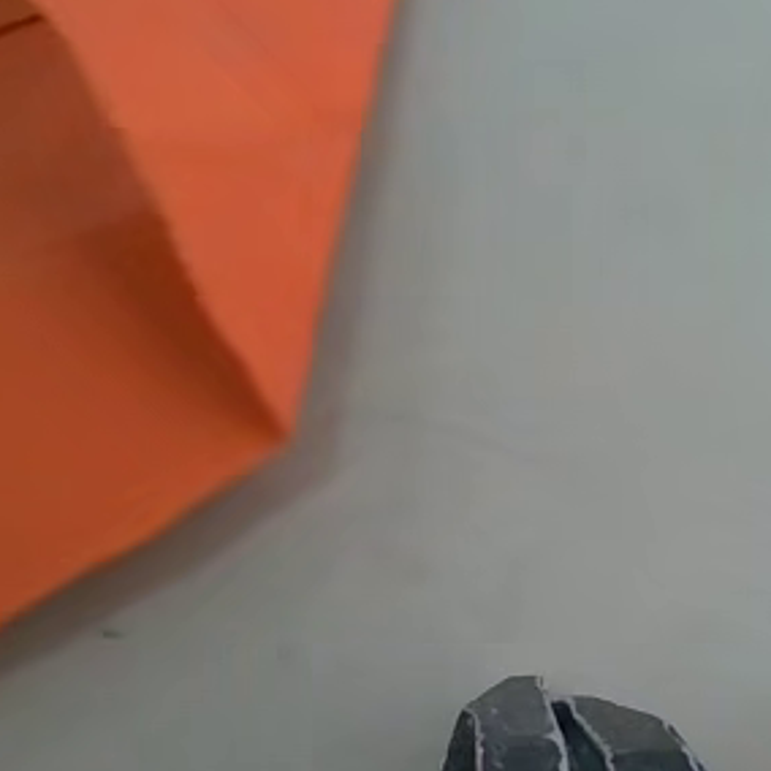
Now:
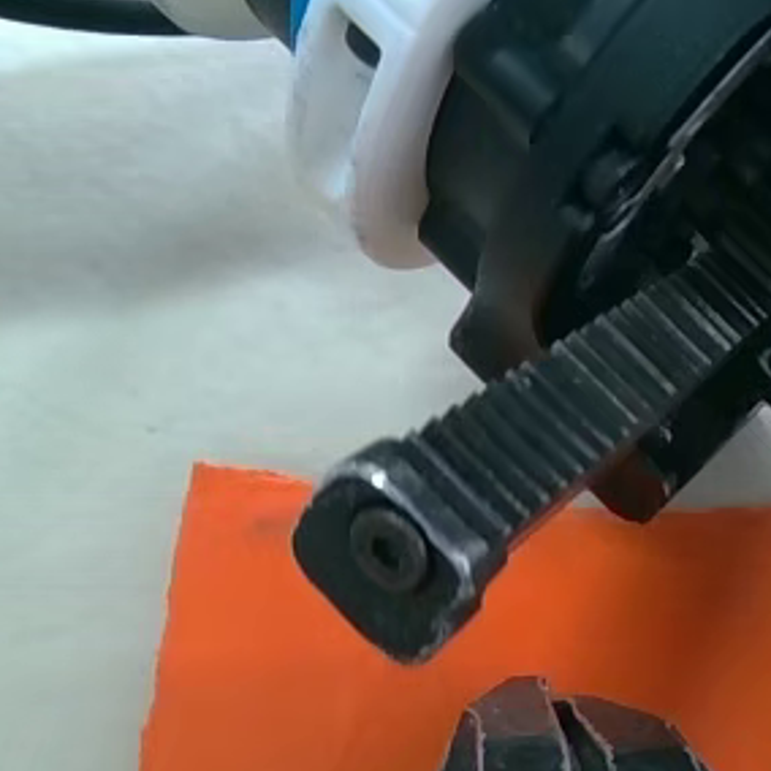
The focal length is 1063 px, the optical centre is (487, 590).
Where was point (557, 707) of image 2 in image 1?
on the gripper
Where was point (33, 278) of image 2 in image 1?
out of view
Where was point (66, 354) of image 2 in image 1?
out of view
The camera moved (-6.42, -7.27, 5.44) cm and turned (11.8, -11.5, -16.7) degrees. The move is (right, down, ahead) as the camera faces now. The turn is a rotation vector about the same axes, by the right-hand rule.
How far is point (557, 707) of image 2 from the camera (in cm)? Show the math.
Match in image 1: it moves with the camera, so can't triangulate
Estimated depth ≈ 8.8 cm
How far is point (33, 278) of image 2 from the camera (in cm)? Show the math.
Match in image 1: out of view, so can't triangulate
Estimated depth ≈ 15.6 cm
